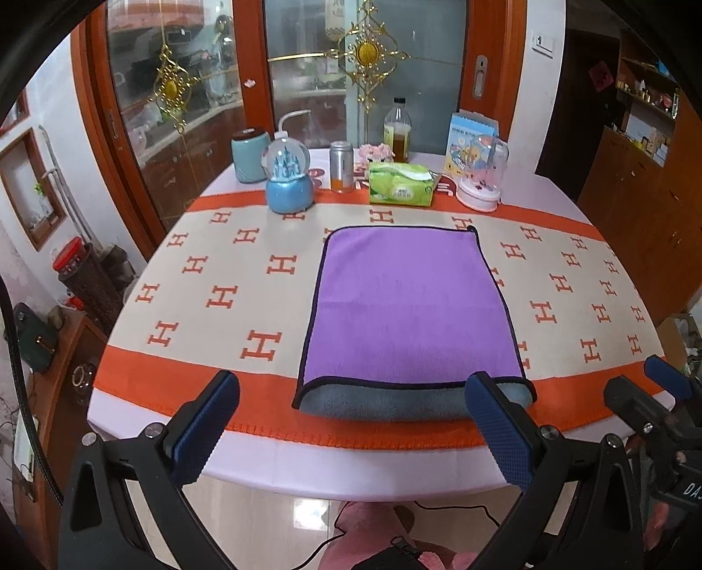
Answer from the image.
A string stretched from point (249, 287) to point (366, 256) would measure 192 millimeters.
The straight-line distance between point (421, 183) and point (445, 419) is 435 millimeters.
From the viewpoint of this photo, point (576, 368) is 296 millimeters away.
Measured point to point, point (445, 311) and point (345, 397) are 187 millimeters apart.
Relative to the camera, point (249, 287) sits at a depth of 401 millimeters.
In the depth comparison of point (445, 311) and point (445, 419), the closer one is point (445, 419).
